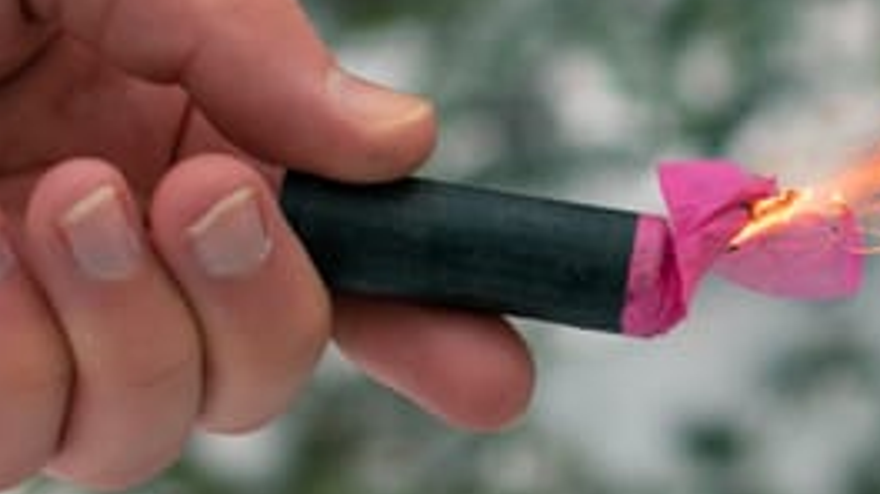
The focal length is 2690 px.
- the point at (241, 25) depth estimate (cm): 38.8
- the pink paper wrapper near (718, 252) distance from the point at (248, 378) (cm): 7.2
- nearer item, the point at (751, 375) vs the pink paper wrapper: pink paper wrapper
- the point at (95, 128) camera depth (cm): 42.6
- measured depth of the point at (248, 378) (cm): 38.1
